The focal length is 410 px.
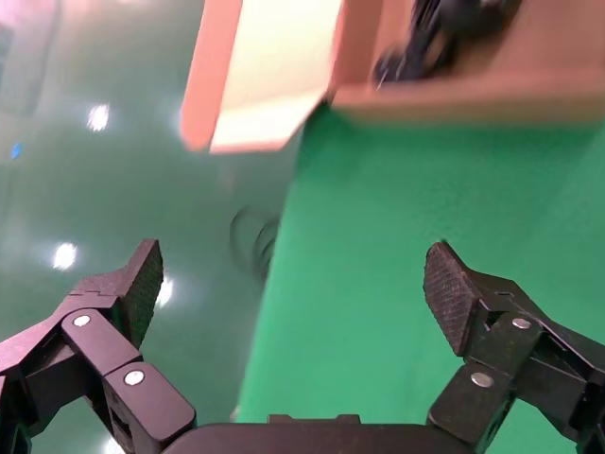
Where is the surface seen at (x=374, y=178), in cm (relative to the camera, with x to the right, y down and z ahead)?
(5.7, -3.9, 33.3)

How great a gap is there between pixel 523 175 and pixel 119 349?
0.917 feet

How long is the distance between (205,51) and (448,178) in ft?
1.032

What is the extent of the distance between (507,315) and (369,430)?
2.28 inches

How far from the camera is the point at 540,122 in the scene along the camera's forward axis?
286 mm

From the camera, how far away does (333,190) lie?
0.348m

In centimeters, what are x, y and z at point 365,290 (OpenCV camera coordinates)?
(4.9, 5.0, 32.7)

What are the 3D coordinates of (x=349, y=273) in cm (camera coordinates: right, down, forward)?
(3.7, 3.8, 33.4)

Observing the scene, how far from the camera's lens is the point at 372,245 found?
0.328m

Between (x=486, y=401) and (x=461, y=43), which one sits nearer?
(x=486, y=401)

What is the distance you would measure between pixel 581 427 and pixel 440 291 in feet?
0.184

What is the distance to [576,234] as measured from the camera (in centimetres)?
27.1

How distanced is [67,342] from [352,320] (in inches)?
10.03

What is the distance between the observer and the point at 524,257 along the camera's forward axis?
0.923 feet

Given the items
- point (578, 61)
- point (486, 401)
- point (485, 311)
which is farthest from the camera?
point (578, 61)

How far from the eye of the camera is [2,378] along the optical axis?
8.1 centimetres

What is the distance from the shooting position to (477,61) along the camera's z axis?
0.312 m

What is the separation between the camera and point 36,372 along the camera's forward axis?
0.089m

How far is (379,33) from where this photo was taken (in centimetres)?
35.0

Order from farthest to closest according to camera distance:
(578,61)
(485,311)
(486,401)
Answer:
(578,61), (485,311), (486,401)

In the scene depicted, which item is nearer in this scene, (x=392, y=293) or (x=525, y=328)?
(x=525, y=328)

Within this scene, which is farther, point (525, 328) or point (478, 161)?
point (478, 161)

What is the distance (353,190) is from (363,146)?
37mm
